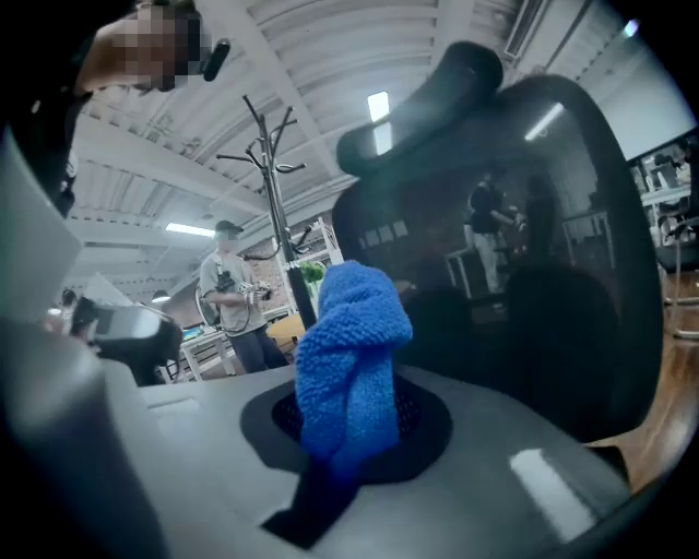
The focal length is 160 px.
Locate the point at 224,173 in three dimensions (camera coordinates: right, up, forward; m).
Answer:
(-1.875, 1.544, 1.826)

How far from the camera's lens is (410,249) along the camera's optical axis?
235 mm

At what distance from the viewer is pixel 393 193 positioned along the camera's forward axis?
0.848 ft

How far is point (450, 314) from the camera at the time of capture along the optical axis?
18.8 cm

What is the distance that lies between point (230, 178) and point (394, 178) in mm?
2949

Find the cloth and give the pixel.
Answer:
(350, 355)

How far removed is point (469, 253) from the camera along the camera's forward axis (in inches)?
6.87

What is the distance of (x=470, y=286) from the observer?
0.17m

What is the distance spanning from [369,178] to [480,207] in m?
0.21

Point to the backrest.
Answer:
(524, 252)

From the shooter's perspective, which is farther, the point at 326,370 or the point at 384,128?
the point at 384,128

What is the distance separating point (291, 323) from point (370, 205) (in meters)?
0.76

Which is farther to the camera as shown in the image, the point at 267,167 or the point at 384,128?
the point at 267,167

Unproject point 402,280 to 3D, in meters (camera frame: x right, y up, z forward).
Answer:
(0.076, -0.003, 0.243)

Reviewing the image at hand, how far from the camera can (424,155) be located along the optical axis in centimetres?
21.6

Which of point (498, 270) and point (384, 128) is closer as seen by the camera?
point (498, 270)

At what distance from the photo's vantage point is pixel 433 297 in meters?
0.21

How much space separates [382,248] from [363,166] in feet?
0.59

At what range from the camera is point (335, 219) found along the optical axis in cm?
36.9
